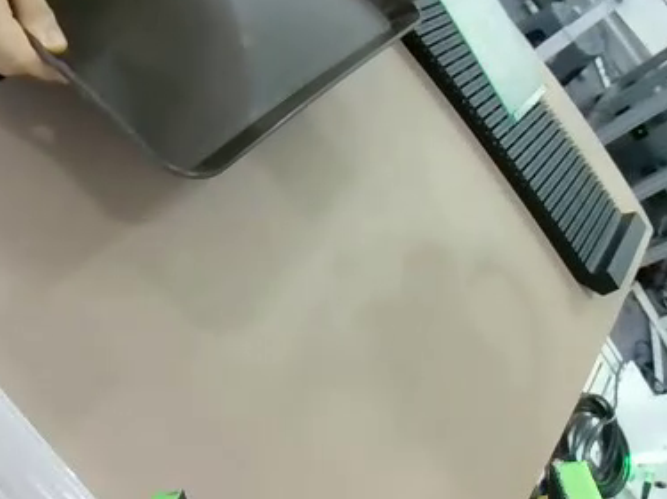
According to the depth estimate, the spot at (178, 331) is 18 inches from the camera.
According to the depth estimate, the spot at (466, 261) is 27 inches from the camera.
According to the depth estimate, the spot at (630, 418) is 37 inches from the camera.
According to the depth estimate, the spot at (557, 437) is 26 inches from the camera.
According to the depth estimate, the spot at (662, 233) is 101 inches from the camera.
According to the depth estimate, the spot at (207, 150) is 18 inches from the camera.
